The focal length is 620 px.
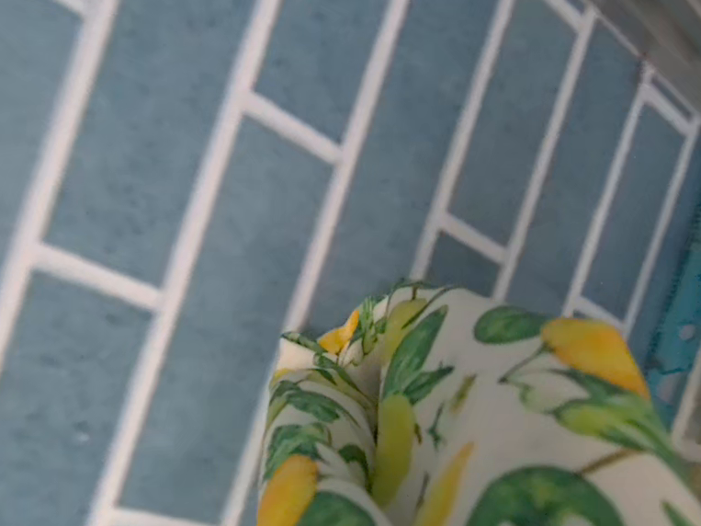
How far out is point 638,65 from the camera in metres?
0.281

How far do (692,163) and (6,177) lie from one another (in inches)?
11.13

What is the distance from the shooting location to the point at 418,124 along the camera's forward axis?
0.221m

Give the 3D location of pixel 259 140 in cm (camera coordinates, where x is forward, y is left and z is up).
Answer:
(19.2, 2.7, 3.2)

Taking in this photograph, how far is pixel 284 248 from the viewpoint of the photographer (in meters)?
0.196

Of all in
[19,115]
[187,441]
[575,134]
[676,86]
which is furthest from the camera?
[676,86]

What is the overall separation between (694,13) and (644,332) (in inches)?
4.76

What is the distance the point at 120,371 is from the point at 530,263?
0.159 m

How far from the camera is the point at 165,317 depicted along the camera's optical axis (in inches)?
6.97

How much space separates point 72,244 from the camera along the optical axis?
16.4 centimetres

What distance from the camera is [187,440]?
0.594ft

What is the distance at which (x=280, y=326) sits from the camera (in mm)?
196

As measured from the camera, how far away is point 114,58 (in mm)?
170

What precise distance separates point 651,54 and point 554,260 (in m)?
0.092

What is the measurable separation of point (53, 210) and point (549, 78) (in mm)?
184

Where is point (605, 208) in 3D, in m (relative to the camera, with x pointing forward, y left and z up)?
(0.272, -0.106, 0.018)

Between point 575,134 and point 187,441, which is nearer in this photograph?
point 187,441

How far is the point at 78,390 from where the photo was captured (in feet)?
0.540

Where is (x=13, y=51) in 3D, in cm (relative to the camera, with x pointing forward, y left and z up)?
(15.7, 8.2, 4.6)

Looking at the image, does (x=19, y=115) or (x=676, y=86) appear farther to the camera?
(x=676, y=86)

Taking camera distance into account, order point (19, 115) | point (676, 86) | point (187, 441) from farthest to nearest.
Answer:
point (676, 86)
point (187, 441)
point (19, 115)

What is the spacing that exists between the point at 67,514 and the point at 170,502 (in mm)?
29
